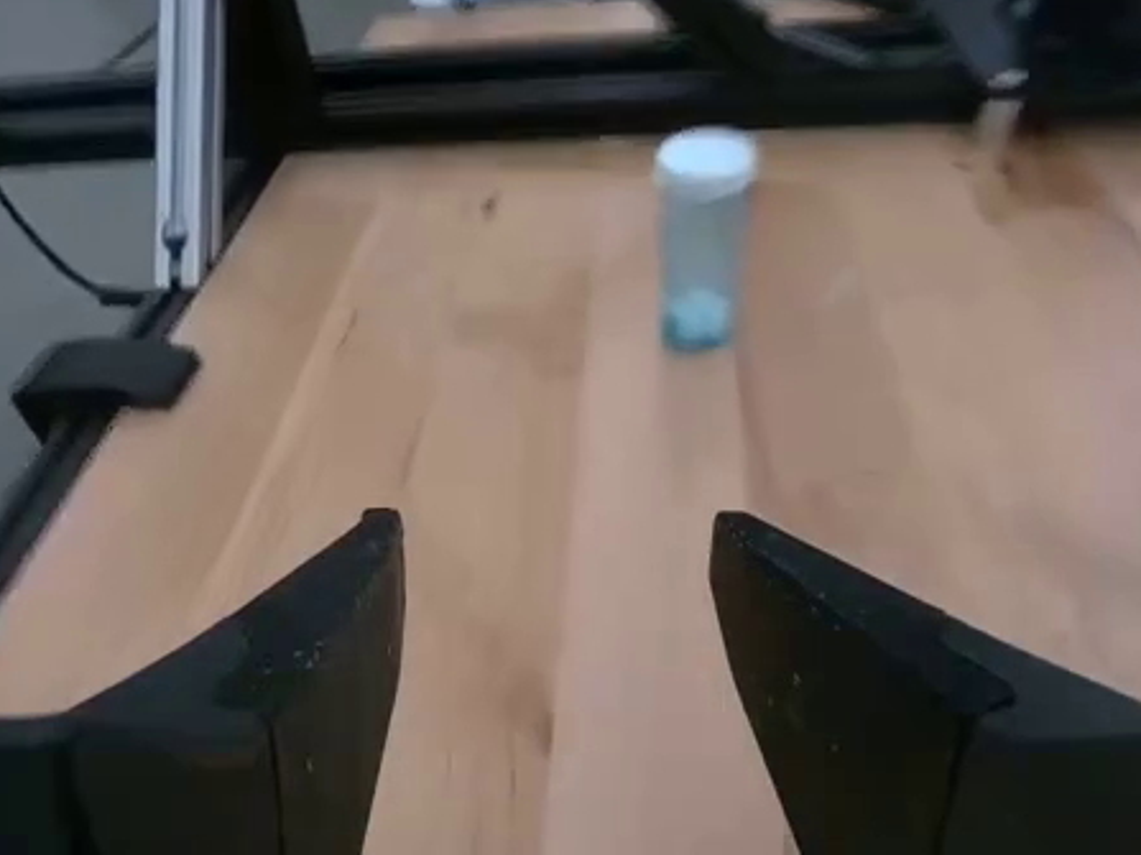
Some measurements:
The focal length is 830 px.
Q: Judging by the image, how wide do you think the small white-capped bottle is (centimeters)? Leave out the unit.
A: 2.3
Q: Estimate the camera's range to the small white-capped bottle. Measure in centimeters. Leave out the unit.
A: 23.1
